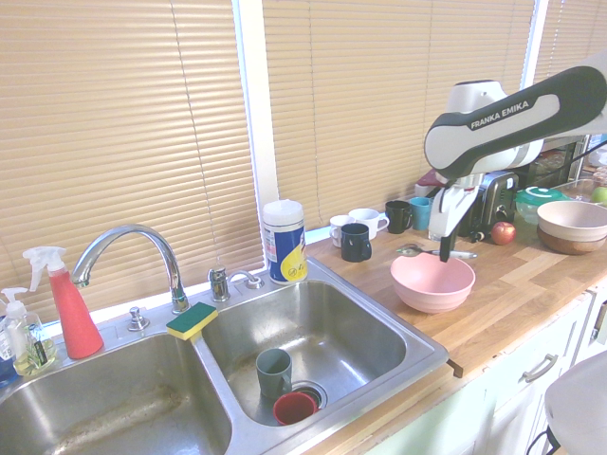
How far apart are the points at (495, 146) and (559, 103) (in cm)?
8.6
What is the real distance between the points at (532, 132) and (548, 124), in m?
0.019
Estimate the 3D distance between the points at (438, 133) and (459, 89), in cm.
12.9
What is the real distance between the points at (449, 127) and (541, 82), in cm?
13.1
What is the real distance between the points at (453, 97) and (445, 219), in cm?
20.6
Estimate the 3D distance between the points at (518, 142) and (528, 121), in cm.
2.8
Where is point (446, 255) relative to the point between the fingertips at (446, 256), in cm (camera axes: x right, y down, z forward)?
-0.5, -0.3, -1.3
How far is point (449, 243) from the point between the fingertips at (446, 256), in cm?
4.5
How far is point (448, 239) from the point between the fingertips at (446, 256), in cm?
5.4
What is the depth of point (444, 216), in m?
0.654
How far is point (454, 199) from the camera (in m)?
0.653
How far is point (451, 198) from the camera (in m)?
0.645
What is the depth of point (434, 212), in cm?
66.2
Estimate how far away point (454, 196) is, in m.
0.651
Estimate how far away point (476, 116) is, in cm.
49.3
